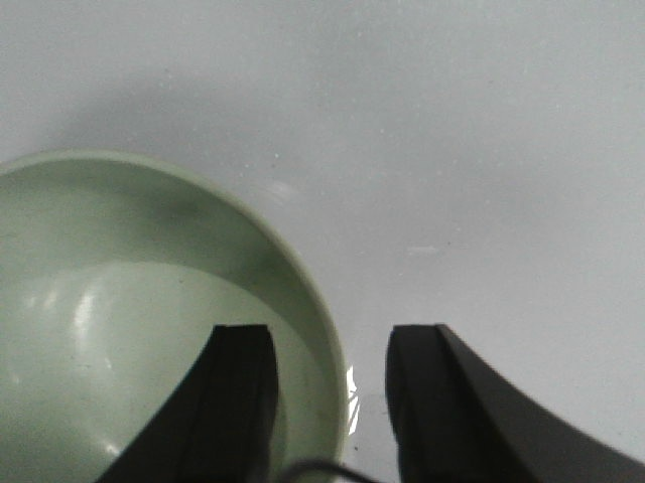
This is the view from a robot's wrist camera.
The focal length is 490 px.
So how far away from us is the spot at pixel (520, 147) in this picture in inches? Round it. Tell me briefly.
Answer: Looks like 7 in.
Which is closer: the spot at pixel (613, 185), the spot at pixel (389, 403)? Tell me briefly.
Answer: The spot at pixel (389, 403) is the nearer one.
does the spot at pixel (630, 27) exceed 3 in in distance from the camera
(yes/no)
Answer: yes
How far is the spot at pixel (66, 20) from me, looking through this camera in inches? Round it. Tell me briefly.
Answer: The spot at pixel (66, 20) sits about 7 in away.
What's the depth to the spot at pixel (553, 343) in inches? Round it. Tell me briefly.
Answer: 7 in or so.
